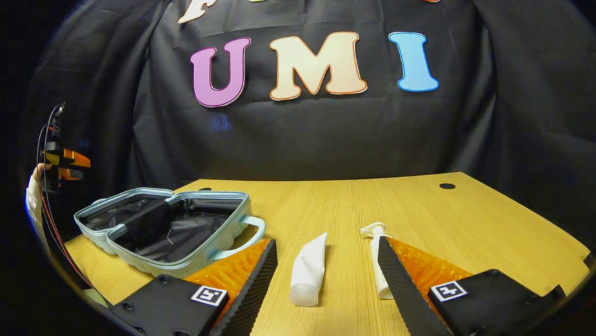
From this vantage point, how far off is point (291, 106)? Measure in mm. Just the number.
768
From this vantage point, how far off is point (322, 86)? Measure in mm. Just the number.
727
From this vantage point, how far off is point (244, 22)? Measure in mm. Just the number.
723
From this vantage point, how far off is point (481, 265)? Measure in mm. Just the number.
193
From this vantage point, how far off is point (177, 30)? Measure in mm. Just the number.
774
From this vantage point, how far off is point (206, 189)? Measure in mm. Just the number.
791
